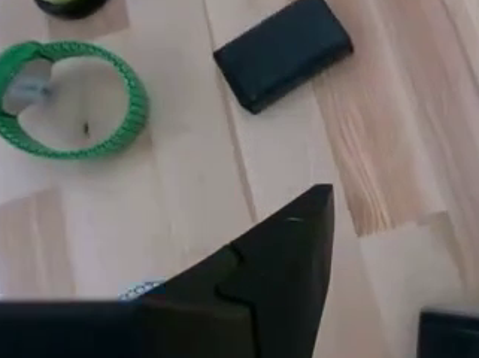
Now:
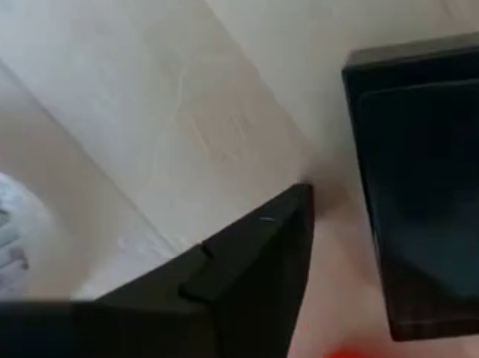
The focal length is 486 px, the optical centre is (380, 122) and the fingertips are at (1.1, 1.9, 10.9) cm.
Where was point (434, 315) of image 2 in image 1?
out of view
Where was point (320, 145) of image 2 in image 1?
[399, 335]
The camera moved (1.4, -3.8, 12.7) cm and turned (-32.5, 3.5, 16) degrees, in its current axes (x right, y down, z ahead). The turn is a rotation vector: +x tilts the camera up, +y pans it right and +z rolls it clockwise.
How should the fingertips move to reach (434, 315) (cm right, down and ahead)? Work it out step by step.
Match in image 1: out of view, so can't triangulate
Estimated depth ≈ 9.7 cm
Right of the camera = (x - centre x) * depth / focal length = (434 - 380) * 9.7 / 486 = 1.1 cm
Down from the camera = (y - centre y) * depth / focal length = (315 - 122) * 9.7 / 486 = 3.9 cm
From the fingertips = (right, down, depth) - fingertips = (1.1, 3.9, 9.7) - (1.1, 1.9, 10.9) = (0.0, 2.0, -1.2) cm
Is that point where the fingertips would close? maybe
